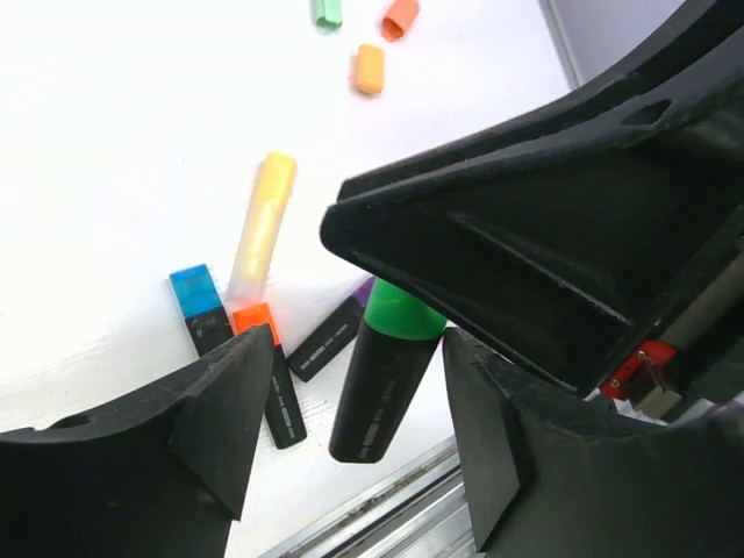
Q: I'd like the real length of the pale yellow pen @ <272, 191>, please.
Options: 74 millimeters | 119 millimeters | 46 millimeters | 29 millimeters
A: 119 millimeters
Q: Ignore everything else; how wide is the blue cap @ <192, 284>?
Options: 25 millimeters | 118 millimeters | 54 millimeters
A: 25 millimeters
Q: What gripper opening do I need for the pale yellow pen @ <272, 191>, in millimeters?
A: 24 millimeters.
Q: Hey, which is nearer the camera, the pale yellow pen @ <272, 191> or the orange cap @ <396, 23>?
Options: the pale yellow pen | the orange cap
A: the pale yellow pen
